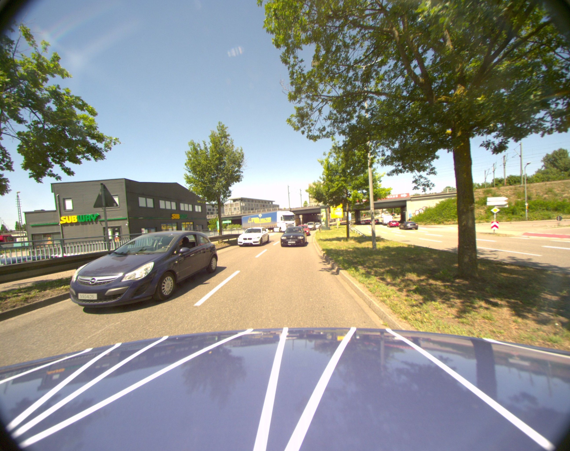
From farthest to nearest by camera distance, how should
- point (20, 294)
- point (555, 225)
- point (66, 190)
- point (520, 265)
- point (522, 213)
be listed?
point (522, 213) → point (555, 225) → point (66, 190) → point (520, 265) → point (20, 294)

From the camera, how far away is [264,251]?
12844mm

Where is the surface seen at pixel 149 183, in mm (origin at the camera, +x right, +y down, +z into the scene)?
(-15789, -5129, 23115)

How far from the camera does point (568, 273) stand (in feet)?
19.4

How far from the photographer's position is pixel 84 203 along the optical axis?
1992 centimetres

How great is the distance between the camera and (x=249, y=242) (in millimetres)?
14732

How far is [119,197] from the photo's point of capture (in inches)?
779

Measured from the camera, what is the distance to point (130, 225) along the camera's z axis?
66.3ft

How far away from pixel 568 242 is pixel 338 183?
1502cm

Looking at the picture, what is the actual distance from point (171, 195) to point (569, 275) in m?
32.5

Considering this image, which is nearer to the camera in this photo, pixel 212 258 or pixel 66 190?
pixel 212 258

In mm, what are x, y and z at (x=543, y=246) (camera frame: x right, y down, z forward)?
(14703, 1081, 11421)

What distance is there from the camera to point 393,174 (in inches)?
265

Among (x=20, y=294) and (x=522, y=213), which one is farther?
(x=522, y=213)

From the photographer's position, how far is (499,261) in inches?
307

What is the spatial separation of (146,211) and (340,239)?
2115cm

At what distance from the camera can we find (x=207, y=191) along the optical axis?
1400cm

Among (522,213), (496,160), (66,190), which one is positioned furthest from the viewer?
(522,213)

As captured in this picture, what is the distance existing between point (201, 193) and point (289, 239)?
6.99 m

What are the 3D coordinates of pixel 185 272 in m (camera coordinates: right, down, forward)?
(-2.52, 1.11, 5.02)

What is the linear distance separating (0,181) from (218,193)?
963 cm

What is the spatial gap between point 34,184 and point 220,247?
9.62 metres

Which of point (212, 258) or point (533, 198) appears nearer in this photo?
point (212, 258)
